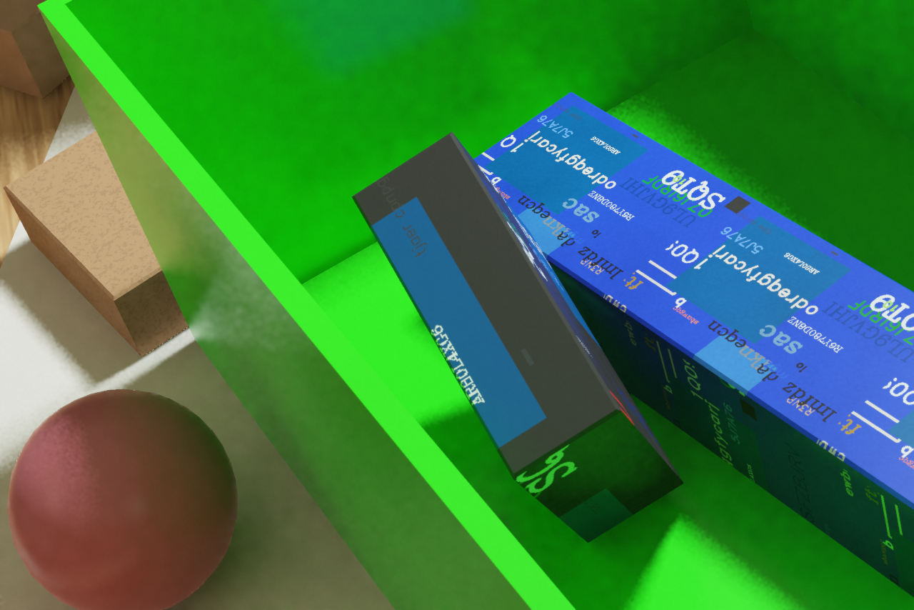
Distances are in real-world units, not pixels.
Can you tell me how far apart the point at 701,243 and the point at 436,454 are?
0.16 meters

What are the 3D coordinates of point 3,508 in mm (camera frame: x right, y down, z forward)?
(-124, 56, 579)

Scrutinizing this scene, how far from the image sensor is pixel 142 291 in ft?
1.96

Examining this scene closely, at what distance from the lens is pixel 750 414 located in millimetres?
490

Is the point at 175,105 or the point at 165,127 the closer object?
the point at 165,127

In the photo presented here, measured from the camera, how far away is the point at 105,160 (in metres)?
0.64

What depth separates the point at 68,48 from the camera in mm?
520

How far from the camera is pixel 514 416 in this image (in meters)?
0.45

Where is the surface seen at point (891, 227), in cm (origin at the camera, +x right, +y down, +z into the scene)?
(11.7, -2.1, 56.6)

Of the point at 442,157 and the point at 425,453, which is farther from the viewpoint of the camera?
the point at 442,157

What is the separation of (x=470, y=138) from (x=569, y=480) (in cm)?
17.1

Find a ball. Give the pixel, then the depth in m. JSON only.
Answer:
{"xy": [122, 502], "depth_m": 0.499}

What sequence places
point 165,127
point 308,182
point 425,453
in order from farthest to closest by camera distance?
point 308,182, point 165,127, point 425,453

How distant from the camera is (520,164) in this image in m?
0.57

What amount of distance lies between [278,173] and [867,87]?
16.8 cm

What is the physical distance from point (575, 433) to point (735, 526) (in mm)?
74

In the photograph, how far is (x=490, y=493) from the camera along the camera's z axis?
533mm

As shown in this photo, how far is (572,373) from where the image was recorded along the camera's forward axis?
45.3cm
